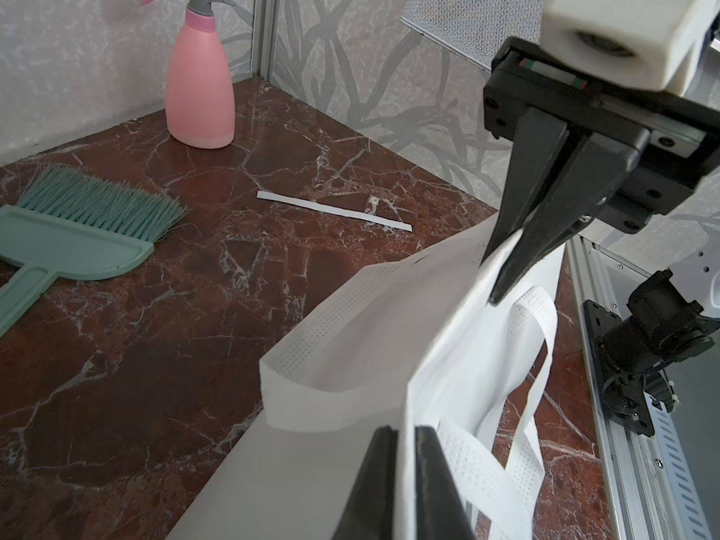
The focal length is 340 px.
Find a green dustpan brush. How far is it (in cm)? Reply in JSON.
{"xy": [78, 230], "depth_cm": 31.7}
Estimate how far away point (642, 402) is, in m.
0.457
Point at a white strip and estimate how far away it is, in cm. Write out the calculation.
Position in the image: (333, 210)
Endpoints: (257, 193), (412, 228)
Span in the image = √((412 - 257)² + (228 - 193)²) = 159 px
Real span ≈ 23.0 cm
Distance = focal length × real span / span in the image = 340 × 23.0 / 159 = 49.2 cm
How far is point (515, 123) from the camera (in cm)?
16.6
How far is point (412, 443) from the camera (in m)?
0.077
